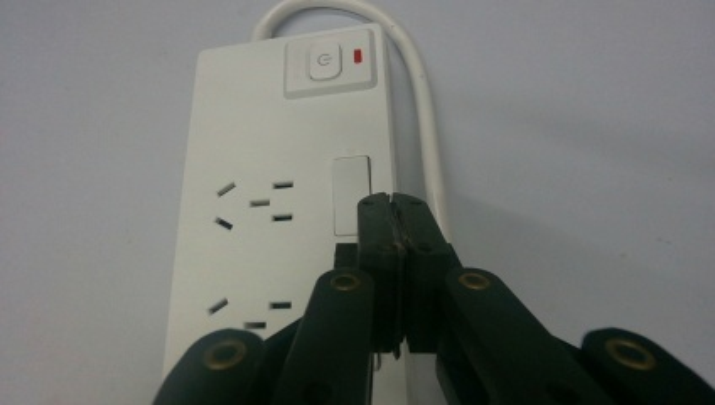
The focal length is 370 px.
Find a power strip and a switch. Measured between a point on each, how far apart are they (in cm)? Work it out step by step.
Power strip: at (289, 154), depth ~ 14.1 cm
Switch: at (324, 66), depth ~ 14.7 cm
Difference across the image ~ 3.8 cm
Depth difference = 14.7 - 14.1 = 0.6 cm
Distance = sqrt(difference across the image**2 + depth difference**2) = sqrt(3.8**2 + 0.6**2) = 3.8 cm
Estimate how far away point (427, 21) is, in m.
0.177
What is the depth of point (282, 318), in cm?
12.4
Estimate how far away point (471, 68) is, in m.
0.165
